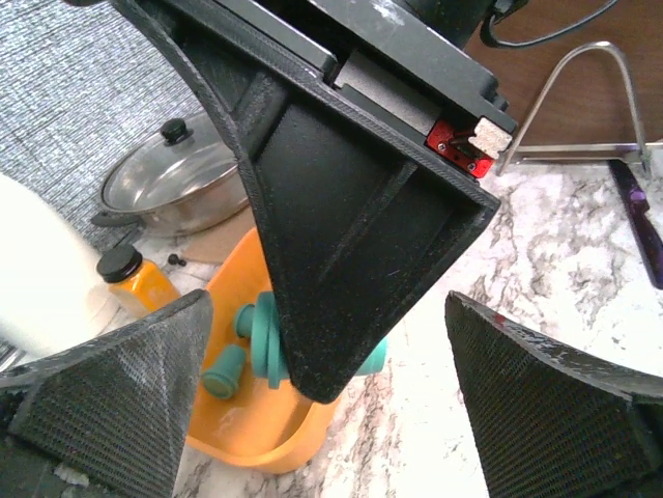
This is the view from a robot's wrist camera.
If the robot turns its camera a little to the right, does the amber bottle located at x=135, y=285 move toward the middle of the view?
A. no
B. yes
=> A.
Suppose a fan blew on the white jug located at x=31, y=270 from the side that faces the centre of the picture. Which way would it get pushed, right or left?
A. left
B. right
=> A.
To check whether a tray fits between them, you run a ruler from the amber bottle located at x=135, y=285 toward the white jug located at x=31, y=270. Which way in the picture does it point, right or left?
A. left
B. right
=> A.
